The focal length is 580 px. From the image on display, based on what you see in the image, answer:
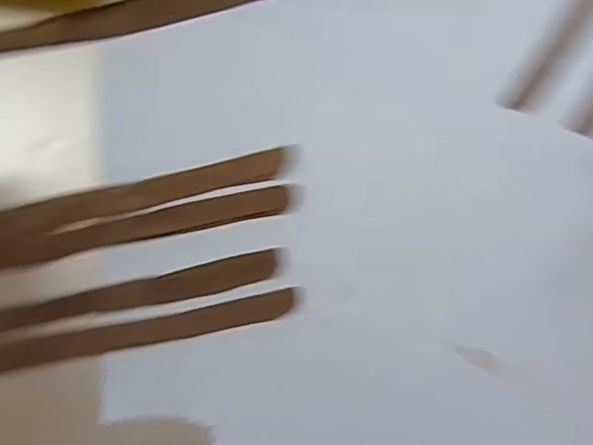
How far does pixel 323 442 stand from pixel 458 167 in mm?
217

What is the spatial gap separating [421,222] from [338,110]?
0.10m

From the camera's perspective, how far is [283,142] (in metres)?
0.42

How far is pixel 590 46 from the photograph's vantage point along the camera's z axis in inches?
16.32

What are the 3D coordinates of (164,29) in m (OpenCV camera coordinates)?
(-0.095, -0.138, 0.425)

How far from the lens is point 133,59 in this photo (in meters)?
0.42

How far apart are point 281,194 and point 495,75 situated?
0.17 metres

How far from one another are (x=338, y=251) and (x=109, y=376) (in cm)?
19.0

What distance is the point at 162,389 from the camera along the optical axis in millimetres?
409

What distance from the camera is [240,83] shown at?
1.388 feet

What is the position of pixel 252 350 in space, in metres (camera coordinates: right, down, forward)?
(-0.031, 0.090, 0.402)

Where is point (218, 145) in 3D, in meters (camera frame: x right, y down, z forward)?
(-0.057, -0.055, 0.426)

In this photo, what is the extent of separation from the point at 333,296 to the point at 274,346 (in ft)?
0.18

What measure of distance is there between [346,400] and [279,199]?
0.496 ft

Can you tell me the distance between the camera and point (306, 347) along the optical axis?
40.8 centimetres

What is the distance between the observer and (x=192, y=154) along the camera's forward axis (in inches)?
16.78

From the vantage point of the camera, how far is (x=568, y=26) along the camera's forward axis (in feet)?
1.37

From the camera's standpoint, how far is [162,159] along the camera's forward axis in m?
0.43
